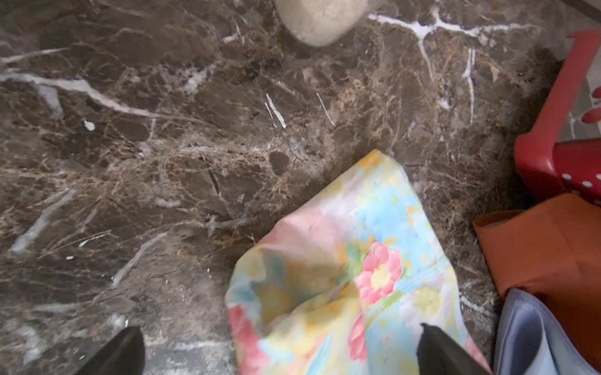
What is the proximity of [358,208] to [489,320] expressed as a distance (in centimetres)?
21.1

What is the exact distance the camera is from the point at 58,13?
0.158 meters

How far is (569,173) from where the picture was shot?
0.944ft

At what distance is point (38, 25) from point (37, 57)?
0.017 metres

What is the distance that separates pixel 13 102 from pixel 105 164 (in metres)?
0.054

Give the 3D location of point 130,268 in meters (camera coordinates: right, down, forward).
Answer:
(-0.106, 0.047, 0.178)

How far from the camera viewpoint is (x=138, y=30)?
0.176m

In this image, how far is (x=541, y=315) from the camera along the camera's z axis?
296 mm

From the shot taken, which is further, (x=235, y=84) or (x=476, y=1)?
(x=476, y=1)

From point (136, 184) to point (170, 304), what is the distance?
0.075m

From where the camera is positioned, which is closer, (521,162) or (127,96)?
(127,96)

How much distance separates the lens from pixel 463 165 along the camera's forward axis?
11.84 inches

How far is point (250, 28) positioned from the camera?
0.207m

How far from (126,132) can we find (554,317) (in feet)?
1.284

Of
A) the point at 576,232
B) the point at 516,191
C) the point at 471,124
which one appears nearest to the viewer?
the point at 576,232

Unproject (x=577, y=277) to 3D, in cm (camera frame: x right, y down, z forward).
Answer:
(23.9, 7.2, 27.6)

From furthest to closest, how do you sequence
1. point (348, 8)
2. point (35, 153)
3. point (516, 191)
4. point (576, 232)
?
1. point (516, 191)
2. point (576, 232)
3. point (348, 8)
4. point (35, 153)

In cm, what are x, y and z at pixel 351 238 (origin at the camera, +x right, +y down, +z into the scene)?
(3.5, 3.4, 21.6)

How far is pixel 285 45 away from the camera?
21.8 cm

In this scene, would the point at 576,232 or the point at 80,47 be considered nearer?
the point at 80,47

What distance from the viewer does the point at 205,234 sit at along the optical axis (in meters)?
0.197

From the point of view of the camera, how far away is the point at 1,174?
0.490 feet

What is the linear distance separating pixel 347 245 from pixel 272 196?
6.2cm
